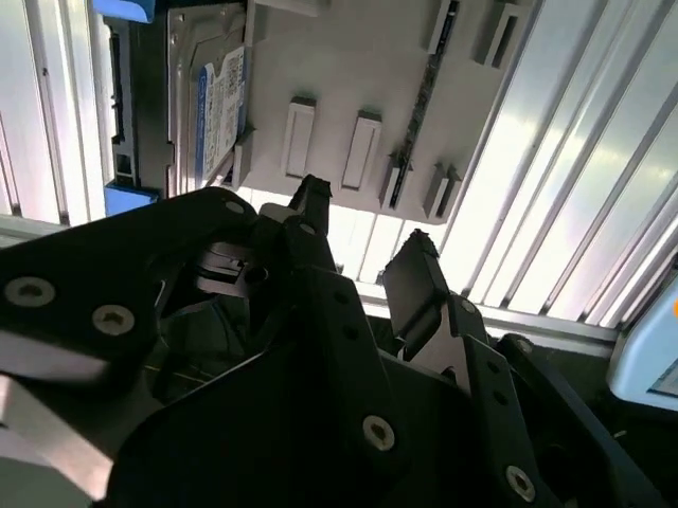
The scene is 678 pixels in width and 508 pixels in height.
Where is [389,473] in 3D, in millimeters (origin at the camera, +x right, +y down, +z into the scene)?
(7, 31, 58)

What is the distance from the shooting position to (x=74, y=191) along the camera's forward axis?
34.4cm

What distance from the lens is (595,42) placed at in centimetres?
27.6

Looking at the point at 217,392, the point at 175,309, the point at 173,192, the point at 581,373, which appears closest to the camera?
the point at 217,392

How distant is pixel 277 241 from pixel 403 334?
0.051 metres

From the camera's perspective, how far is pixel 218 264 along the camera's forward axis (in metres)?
0.103

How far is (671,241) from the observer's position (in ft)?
1.152

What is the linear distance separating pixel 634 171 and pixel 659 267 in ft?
0.335

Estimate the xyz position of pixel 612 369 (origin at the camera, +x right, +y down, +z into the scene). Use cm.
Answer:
(26.8, 11.5, 40.4)

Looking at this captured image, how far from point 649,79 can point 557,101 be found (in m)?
0.061

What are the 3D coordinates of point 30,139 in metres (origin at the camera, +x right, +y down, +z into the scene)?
(-0.238, -0.088, 0.322)

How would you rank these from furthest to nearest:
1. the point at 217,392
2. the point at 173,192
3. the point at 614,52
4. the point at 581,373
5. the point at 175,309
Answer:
the point at 581,373 > the point at 614,52 > the point at 173,192 > the point at 175,309 > the point at 217,392

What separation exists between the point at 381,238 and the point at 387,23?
6.47 inches

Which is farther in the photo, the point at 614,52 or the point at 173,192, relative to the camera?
the point at 614,52

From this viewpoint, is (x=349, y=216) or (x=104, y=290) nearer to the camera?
(x=104, y=290)

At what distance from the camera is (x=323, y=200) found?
13.5cm

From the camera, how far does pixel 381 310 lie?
0.399 m

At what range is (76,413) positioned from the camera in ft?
0.195

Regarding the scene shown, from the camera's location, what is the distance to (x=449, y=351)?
0.103 m

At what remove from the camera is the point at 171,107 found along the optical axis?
15.5 centimetres

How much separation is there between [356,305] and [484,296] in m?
0.331

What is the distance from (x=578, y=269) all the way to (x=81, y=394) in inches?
15.68
